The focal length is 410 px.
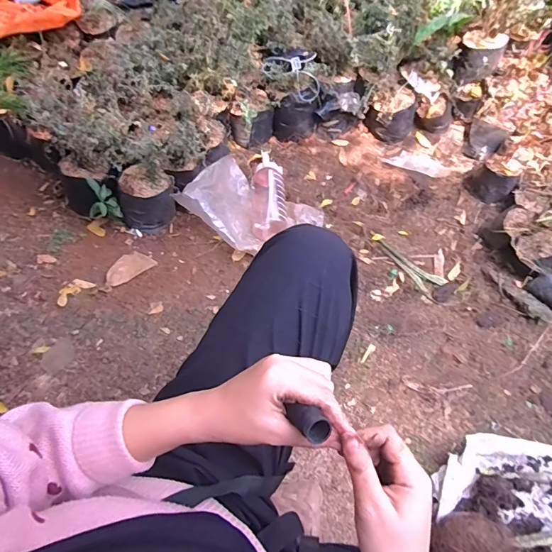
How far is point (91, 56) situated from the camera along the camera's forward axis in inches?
55.46

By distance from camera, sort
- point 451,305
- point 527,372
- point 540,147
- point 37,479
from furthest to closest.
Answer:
point 540,147
point 451,305
point 527,372
point 37,479

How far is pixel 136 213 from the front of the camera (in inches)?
47.28

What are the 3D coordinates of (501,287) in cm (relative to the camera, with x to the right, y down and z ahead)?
(62.8, 3.3, 113.8)

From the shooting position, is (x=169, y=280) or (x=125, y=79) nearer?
(x=169, y=280)

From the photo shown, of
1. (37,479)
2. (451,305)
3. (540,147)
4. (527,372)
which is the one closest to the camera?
(37,479)

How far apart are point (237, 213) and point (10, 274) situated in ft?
2.062

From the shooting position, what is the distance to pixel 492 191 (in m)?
1.309

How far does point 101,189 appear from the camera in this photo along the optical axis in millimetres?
1137

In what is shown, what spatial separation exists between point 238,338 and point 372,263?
0.838 meters

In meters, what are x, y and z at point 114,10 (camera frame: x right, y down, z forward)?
(-0.627, -1.029, 1.584)

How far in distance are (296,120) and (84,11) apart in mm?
873

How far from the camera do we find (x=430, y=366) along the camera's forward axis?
0.985 m

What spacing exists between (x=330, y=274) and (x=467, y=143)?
1.198 meters

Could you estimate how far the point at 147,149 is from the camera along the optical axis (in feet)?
3.689

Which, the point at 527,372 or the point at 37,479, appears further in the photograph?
the point at 527,372

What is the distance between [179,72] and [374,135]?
2.350 feet

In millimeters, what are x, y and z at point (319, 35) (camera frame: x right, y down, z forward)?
(145, -800, 1355)

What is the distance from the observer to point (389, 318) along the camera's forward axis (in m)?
1.116

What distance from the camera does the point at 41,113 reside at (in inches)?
45.19

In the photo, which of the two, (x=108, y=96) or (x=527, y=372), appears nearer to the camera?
(x=527, y=372)

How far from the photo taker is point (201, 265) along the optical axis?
117.8cm

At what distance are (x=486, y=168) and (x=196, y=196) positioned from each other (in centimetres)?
93.1
